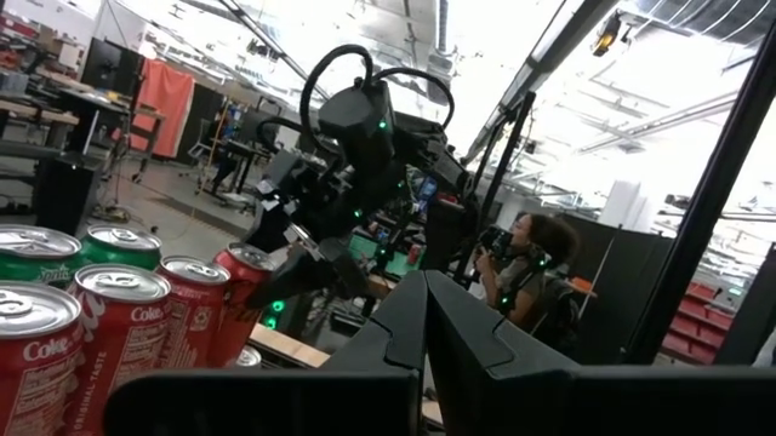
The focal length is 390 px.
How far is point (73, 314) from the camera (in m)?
0.203
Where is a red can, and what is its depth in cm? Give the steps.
Pixel: (244, 259)
Edge pixels: (238, 358), (246, 244)
Size in pixels = sqrt((246 - 238)^2 + (358 - 244)^2) = 114 px
Physical size: about 10.9 cm
Depth = focal length * physical size / size in pixels = 390 * 10.9 / 114 = 37.3 cm
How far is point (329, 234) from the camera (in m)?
0.396
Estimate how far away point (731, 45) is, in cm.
222.1
